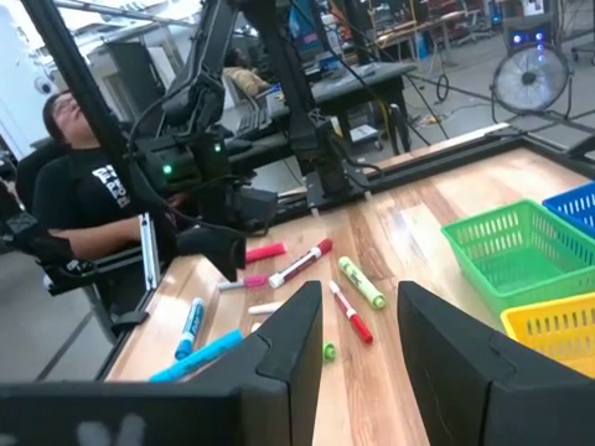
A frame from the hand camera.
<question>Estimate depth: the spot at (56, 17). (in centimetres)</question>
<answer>66.4 cm.</answer>
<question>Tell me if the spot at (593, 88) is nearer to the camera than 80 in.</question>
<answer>No.</answer>
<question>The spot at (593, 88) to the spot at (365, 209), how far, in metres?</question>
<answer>3.565 m.</answer>
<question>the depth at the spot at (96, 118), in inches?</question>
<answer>28.3 in.</answer>
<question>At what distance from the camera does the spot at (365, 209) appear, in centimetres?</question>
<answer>73.1 cm.</answer>
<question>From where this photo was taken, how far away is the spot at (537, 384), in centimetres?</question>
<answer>5.4 cm.</answer>
